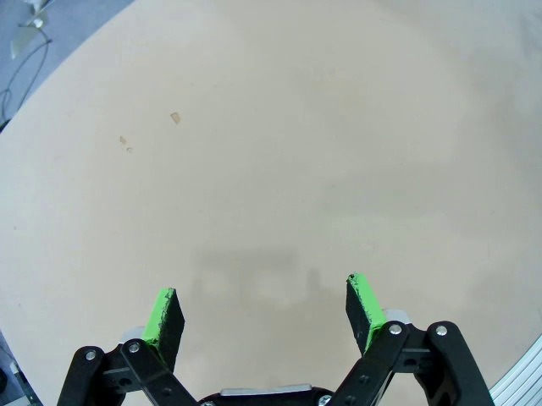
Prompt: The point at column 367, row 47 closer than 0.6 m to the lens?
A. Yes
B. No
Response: A.

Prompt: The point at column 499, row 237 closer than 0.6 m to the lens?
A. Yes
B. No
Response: A.

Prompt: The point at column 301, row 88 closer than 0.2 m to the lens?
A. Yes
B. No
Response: B.

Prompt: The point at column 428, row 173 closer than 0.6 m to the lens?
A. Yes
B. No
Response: A.

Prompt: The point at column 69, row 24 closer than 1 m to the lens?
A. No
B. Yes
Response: A.

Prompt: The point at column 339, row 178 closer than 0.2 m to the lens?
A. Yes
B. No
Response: B.

